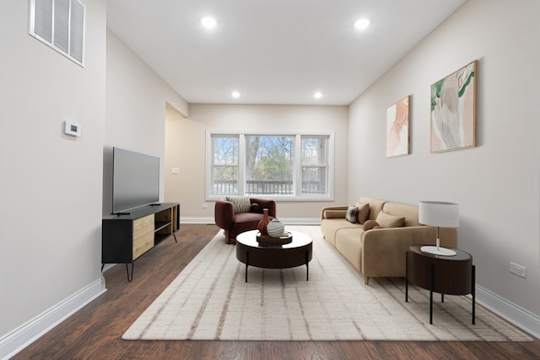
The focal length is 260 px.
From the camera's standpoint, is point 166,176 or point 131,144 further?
point 166,176

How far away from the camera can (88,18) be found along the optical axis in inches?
96.2

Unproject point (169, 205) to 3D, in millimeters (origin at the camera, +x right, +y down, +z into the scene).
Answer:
(-1582, 404, 4152)

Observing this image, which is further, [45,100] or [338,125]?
[338,125]

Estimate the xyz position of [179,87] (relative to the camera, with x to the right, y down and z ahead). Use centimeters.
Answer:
(-183, -187, 531)

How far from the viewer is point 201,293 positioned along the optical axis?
103 inches

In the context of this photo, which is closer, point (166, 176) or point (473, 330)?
point (473, 330)

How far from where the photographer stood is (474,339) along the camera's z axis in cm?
189

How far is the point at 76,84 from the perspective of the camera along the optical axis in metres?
2.31

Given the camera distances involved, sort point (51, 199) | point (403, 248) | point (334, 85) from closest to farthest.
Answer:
point (51, 199) < point (403, 248) < point (334, 85)

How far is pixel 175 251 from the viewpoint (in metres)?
4.07

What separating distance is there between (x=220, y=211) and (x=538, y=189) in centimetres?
388

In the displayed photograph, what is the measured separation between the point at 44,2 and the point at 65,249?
1914 mm

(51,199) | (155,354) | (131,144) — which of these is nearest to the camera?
(155,354)

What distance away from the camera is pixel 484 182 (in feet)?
7.92

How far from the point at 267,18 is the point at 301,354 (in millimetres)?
3254

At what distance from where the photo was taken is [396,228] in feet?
9.05

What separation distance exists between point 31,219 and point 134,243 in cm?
104

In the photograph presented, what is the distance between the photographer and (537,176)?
1937 mm

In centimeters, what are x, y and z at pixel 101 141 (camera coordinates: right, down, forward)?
(-169, -39, 264)

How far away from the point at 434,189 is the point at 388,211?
2.75 feet

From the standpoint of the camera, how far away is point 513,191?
6.99 feet

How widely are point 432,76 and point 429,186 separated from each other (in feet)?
4.39
